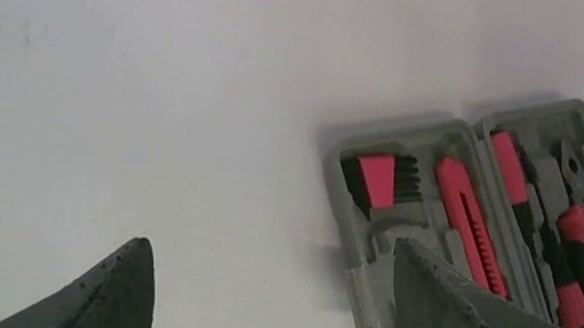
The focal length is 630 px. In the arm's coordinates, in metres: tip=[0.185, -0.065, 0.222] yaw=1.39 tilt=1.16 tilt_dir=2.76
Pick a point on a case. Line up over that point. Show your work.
Case: pixel (405, 226)
Spot straight below the gripper: (116, 300)
Offset right in the picture: about 0.182 m
Offset up in the picture: about 0.049 m
Picture right, in the arm's axes = (cos(yaw), sin(yaw)) = (cos(1.39), sin(1.39)) = (0.180, 0.984)
Picture up, in the arm's axes = (-sin(yaw), cos(yaw)) = (-0.984, 0.180)
Move = offset right * picture right + offset up * picture up = 0.182 * (0.180, 0.984) + 0.049 * (-0.984, 0.180) = (-0.015, 0.188) m
New position = tip + move = (0.185, -0.065) + (-0.015, 0.188) = (0.170, 0.123) m
Length of the move = sqrt((-0.015)^2 + 0.188^2) = 0.189 m
Lined up before the move (within 0.02 m)? 0.189 >= 0.02, so no
